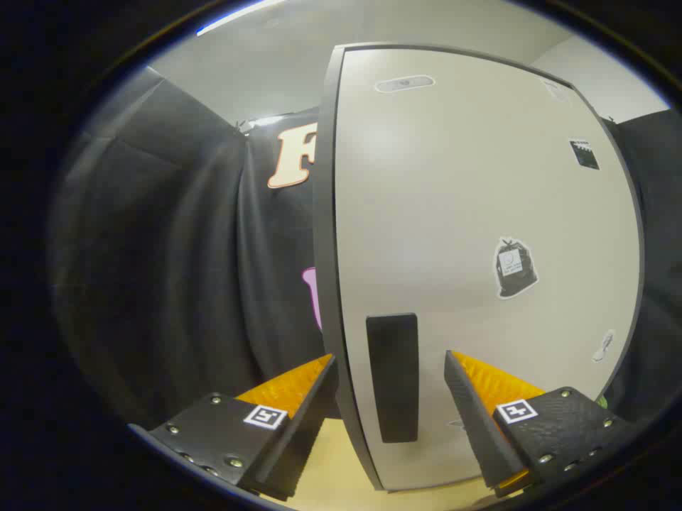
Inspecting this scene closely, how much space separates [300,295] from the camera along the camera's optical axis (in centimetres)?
72.0

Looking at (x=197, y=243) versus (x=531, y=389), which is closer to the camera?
(x=531, y=389)

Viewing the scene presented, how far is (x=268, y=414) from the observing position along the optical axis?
7.1 centimetres

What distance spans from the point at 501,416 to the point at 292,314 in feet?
2.31

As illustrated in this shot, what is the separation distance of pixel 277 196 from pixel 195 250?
0.36 m

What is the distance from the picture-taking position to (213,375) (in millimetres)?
537

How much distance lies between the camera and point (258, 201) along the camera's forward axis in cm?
75.9

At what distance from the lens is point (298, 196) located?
784 millimetres

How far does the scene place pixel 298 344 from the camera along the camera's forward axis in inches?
27.40

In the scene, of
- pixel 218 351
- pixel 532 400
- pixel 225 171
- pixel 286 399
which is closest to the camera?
pixel 532 400

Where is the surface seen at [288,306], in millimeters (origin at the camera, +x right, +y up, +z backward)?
(-170, -180, -712)

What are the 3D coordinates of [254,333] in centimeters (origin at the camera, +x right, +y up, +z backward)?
(-30.8, -29.3, -72.0)

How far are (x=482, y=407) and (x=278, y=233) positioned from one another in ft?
2.50

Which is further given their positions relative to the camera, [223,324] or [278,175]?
[278,175]

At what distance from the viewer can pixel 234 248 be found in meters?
0.74

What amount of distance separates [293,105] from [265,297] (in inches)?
40.52

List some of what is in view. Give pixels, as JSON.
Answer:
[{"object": "shoe cabinet door", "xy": [472, 233]}, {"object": "dark handle", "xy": [392, 375]}]

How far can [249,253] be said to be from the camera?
739 mm
